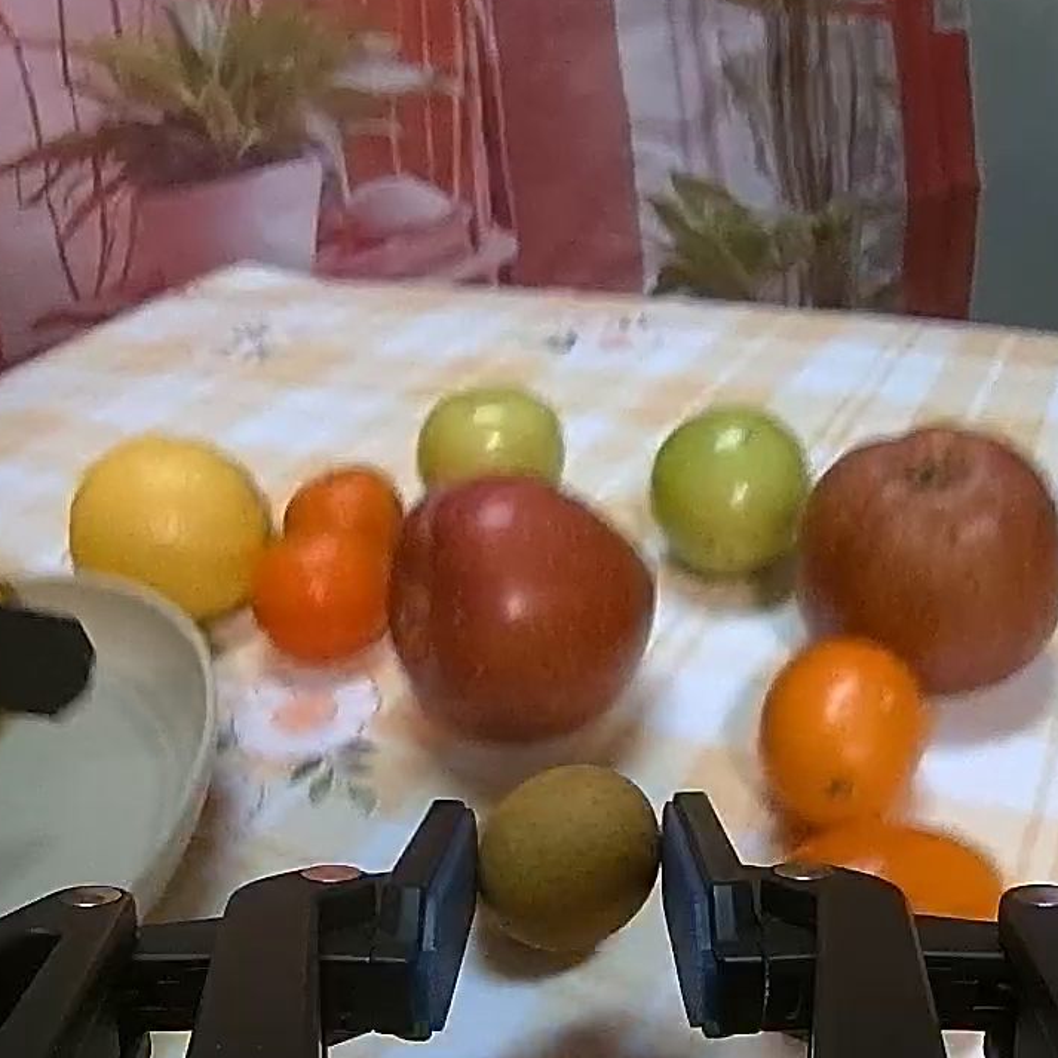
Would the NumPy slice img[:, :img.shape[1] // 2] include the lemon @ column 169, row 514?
yes

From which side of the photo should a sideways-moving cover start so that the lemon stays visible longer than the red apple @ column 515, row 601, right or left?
right

